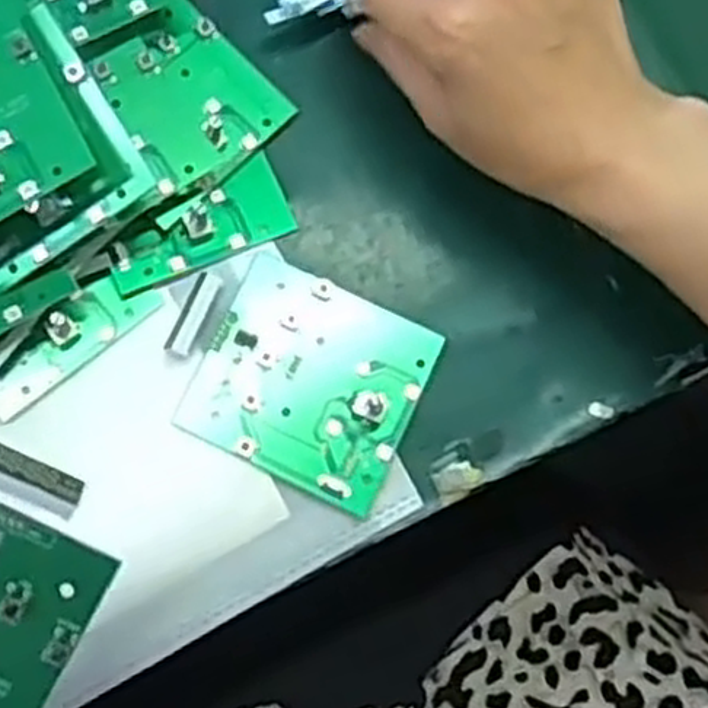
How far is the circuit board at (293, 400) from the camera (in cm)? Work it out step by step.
Edges: (214, 335), (407, 430)
Physical size ≈ 8.1 cm
Size in pixels = sqrt((407 - 214)^2 + (430 - 335)^2) = 215 px
Focal length ≈ 1080 px
Depth = focal length * physical size / size in pixels = 1080 * 8.1 / 215 = 40.7 cm
